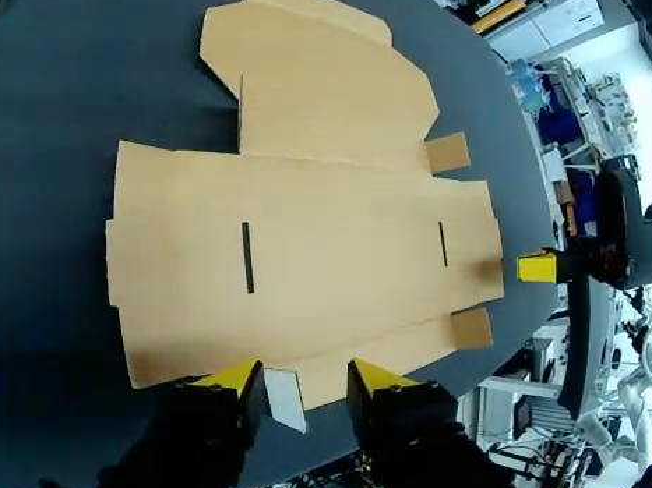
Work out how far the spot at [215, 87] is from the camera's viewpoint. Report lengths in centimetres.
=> approx. 18.2 cm
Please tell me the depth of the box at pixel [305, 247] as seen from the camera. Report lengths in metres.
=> approx. 0.198 m
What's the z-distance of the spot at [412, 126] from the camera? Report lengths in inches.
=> approx. 11.0 in
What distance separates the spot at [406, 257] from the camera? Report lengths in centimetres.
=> approx. 24.6 cm
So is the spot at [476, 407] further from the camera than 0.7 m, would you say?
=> yes
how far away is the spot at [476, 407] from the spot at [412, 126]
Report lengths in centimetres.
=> approx. 185.6 cm
